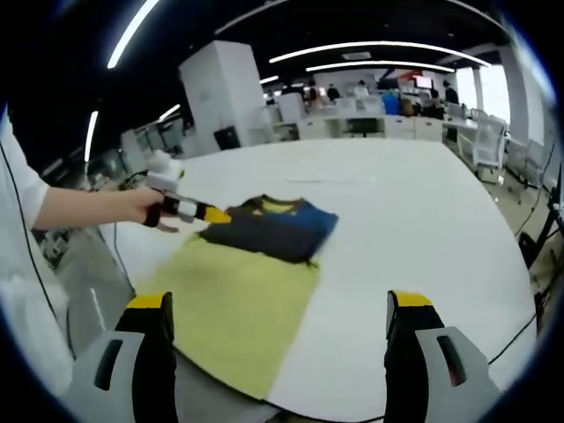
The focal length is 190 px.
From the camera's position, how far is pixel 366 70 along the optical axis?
18.501 feet

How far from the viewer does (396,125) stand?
69.41 inches

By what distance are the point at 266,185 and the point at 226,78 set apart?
279.9 centimetres

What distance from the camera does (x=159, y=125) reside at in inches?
231.39

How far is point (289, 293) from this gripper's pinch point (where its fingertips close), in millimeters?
170

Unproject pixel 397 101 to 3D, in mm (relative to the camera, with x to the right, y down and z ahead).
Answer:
(1474, -1377, 1691)

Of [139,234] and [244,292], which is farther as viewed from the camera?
[139,234]

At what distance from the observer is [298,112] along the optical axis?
2.355 meters

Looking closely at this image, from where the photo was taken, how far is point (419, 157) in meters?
0.608

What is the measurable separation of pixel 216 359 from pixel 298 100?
2.762 metres

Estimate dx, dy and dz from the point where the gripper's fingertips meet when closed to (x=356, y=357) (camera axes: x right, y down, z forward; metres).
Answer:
(0.086, 0.128, 0.040)

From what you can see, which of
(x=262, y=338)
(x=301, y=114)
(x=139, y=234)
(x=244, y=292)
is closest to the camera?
(x=262, y=338)

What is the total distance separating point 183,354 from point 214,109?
11.149 feet

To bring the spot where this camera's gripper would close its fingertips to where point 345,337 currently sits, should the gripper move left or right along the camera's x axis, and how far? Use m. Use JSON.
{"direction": "right", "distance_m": 0.078}

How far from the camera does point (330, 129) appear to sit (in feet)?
7.900

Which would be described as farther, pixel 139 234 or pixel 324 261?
pixel 139 234

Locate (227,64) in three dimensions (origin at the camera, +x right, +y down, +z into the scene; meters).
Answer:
(-0.857, -2.463, 2.327)

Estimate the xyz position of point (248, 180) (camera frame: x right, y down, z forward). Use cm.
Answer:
(-12.8, -13.2, 76.2)

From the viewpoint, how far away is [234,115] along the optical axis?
2.698 m

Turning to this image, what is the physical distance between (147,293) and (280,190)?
491 millimetres

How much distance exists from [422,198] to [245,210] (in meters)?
0.504

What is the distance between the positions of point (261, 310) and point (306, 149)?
88.7cm

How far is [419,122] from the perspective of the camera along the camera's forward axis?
5.145ft

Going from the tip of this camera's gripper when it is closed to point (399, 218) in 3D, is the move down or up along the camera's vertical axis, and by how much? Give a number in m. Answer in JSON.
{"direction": "up", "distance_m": 0.039}

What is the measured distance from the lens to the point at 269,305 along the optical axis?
0.269 meters

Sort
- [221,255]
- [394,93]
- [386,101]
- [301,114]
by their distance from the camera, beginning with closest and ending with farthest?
[221,255] → [386,101] → [301,114] → [394,93]

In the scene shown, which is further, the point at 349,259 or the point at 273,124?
the point at 273,124
